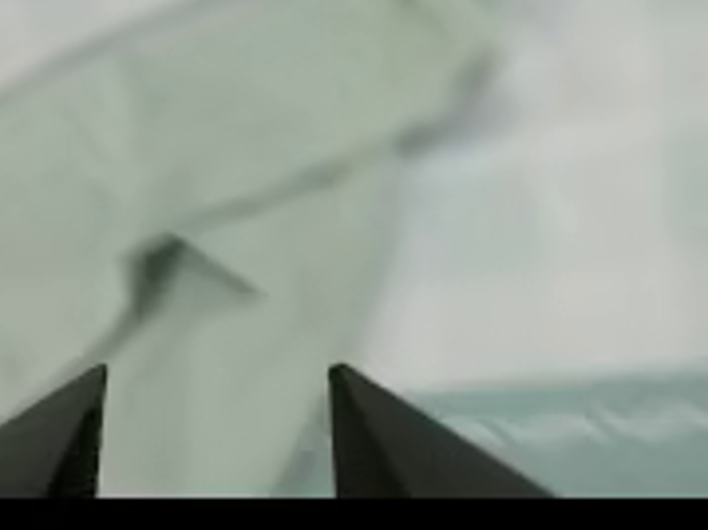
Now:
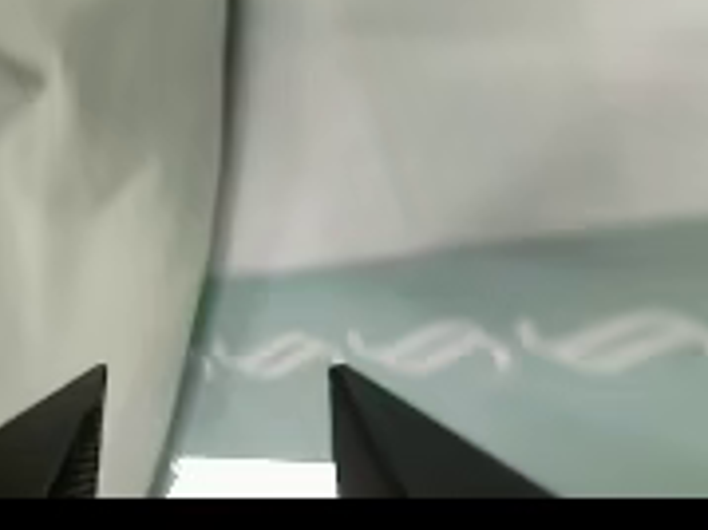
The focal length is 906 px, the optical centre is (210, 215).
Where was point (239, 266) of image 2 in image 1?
hidden
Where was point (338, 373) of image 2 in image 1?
on the gripper
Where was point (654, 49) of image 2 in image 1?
[607, 301]
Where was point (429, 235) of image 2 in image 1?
[490, 384]
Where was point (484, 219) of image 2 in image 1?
[521, 376]
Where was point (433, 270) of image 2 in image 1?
[491, 403]
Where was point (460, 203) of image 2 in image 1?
[509, 368]
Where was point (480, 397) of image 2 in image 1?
hidden
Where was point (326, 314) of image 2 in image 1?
hidden
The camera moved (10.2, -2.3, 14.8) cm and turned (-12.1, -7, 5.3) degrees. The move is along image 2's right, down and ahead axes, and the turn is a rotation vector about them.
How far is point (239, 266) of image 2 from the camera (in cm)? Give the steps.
In image 1: hidden, so can't triangulate
Estimated depth ≈ 20.1 cm
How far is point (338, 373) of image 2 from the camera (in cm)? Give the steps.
In image 1: it moves with the camera, so can't triangulate
Estimated depth ≈ 18.9 cm
